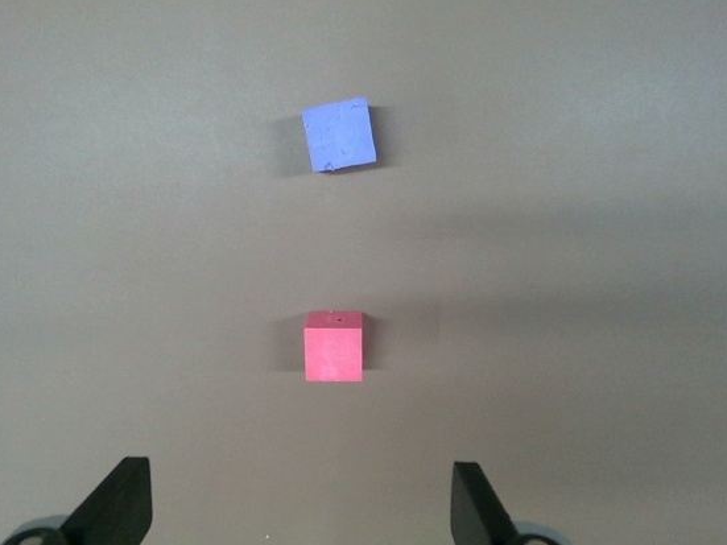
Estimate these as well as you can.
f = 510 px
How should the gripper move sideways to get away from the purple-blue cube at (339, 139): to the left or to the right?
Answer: Left.
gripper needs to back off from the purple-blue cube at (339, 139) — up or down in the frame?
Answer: Down.
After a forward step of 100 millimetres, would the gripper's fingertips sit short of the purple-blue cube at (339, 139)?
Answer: Yes.
